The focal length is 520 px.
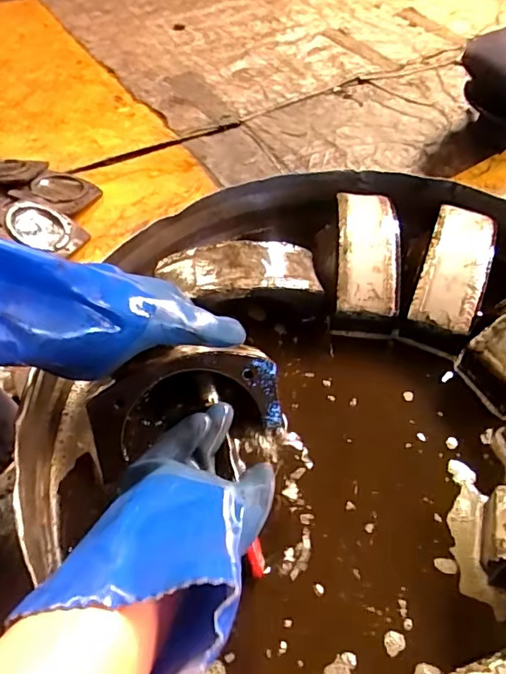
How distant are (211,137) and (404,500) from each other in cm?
135.6

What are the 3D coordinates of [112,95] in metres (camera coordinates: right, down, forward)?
(-0.472, -0.810, 1.758)

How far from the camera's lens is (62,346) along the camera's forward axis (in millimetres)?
360

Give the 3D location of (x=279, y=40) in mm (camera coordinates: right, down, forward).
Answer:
(121, -1356, 2388)

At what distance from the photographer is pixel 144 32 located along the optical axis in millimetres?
2339

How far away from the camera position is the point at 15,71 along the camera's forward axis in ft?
6.303

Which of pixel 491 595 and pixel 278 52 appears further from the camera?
pixel 278 52

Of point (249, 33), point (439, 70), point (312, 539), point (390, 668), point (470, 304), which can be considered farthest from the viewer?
point (249, 33)

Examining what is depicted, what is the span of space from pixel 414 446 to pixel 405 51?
2.167 meters

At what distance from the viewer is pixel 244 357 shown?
0.456 meters

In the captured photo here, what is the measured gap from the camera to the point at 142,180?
1.357m

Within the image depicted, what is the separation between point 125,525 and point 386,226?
1.322ft

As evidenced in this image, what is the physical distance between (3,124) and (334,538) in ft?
5.284

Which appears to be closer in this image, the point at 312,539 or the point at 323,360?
the point at 312,539

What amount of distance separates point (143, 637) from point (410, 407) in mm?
323

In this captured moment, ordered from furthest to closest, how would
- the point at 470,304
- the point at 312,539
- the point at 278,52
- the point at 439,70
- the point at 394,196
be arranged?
1. the point at 278,52
2. the point at 439,70
3. the point at 394,196
4. the point at 470,304
5. the point at 312,539

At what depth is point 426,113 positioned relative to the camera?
1.694m

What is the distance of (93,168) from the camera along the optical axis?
54.33 inches

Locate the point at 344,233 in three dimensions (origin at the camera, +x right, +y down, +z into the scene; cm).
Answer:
(9.5, -10.8, 54.7)

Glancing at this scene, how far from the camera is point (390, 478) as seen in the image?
17.69 inches

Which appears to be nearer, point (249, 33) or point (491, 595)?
point (491, 595)

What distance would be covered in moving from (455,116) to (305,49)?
0.888 m

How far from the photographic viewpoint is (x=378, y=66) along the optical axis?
2.035 metres
